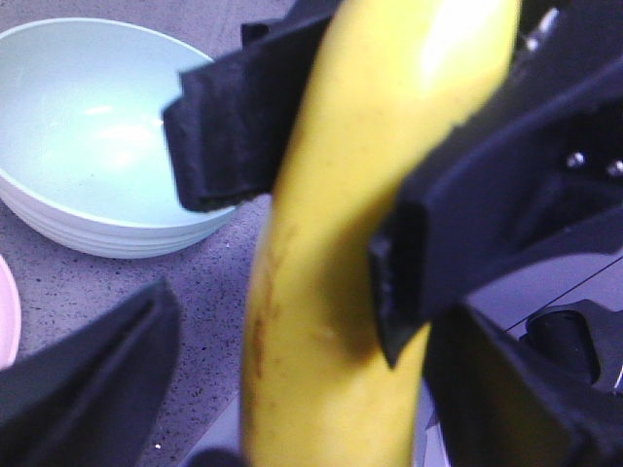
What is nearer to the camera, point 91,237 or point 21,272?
point 91,237

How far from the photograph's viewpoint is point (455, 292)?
0.075m

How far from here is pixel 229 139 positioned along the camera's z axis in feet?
0.265

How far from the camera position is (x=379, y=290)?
0.234 feet

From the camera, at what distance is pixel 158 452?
0.959ft

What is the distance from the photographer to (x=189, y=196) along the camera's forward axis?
0.081m

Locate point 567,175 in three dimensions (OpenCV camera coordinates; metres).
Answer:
(0.041, -0.006, 0.077)

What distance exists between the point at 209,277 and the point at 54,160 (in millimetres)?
150

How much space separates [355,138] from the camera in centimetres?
7.2

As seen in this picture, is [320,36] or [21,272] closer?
[320,36]

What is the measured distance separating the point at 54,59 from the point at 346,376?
36.5 cm

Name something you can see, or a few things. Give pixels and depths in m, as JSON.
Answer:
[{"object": "banana", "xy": [331, 322], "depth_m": 0.082}]

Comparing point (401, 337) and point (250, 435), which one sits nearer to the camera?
point (401, 337)

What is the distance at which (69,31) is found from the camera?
0.356 m

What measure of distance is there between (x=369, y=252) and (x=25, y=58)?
1.174 feet

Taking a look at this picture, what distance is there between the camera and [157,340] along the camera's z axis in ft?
0.322

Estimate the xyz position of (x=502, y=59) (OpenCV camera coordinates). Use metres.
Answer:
(0.030, -0.024, 0.076)

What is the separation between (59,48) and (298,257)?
356mm
